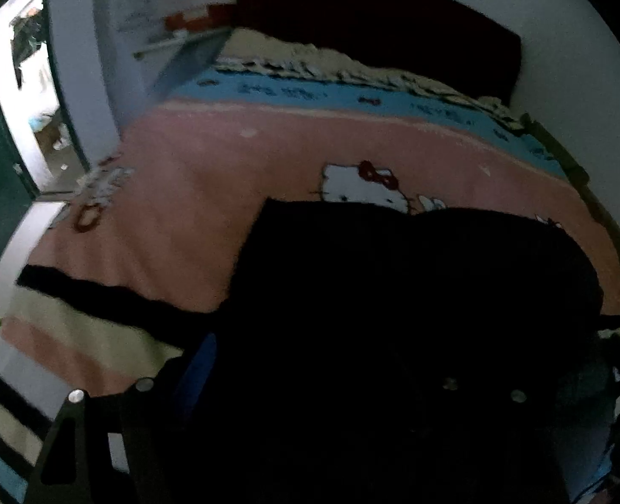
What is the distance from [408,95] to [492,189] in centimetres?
50.6

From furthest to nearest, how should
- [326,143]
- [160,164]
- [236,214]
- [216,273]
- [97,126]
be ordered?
[97,126], [326,143], [160,164], [236,214], [216,273]

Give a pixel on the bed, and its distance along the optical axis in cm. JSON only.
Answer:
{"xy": [199, 180], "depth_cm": 34.4}

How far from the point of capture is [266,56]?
0.823 metres

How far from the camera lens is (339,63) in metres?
0.853

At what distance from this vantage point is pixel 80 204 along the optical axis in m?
0.291

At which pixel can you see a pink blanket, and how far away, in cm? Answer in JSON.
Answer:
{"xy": [258, 146], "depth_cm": 42.3}

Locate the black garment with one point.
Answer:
[385, 295]

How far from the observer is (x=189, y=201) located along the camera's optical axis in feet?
1.027

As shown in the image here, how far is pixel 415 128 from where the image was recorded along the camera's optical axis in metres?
0.576

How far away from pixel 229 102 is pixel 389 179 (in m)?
0.458

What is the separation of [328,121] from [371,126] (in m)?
0.102

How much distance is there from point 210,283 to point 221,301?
24mm

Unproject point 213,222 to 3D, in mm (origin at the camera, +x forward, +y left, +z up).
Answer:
(293, 115, 36)

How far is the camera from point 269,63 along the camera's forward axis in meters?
0.784

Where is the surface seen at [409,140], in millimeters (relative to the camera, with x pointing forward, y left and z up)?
(527, -229, 256)

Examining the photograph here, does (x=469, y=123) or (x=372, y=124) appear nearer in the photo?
(x=372, y=124)

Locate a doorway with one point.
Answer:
[25,116]

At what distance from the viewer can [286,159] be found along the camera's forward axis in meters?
0.405

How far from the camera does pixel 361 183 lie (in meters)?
0.391

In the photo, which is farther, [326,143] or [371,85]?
[371,85]
